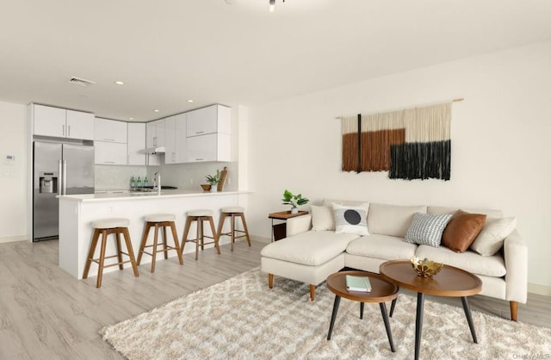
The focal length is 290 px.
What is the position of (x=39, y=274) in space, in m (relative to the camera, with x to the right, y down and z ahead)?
(-2.80, 1.12, 3.41)

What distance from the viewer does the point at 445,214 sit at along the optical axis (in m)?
3.14

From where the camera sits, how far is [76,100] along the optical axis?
15.8 feet

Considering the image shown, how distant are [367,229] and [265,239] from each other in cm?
209

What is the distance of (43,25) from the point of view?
2500 millimetres

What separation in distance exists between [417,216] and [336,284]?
1.62 meters

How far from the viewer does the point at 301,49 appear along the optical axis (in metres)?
3.00

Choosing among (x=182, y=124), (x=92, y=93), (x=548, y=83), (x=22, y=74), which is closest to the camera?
(x=548, y=83)

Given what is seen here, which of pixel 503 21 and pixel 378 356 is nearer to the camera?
pixel 378 356

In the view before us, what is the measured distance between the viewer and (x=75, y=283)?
311 centimetres

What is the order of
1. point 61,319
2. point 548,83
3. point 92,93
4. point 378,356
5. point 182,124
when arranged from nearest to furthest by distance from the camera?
point 378,356
point 61,319
point 548,83
point 92,93
point 182,124

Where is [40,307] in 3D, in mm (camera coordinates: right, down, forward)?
(-2084, 1132, 2545)

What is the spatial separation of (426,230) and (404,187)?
849mm

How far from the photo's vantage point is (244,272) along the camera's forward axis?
348cm

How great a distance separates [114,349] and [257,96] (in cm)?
380

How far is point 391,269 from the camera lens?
7.29 ft

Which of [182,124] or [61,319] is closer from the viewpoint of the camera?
[61,319]

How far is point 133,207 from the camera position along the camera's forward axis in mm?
3777

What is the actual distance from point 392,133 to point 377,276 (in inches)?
84.7

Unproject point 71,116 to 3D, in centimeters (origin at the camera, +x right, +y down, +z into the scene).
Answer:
(-385, -119, 541)

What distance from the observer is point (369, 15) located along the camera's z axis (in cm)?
238

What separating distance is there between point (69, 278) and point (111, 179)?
12.7 ft

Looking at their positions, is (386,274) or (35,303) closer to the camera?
(386,274)
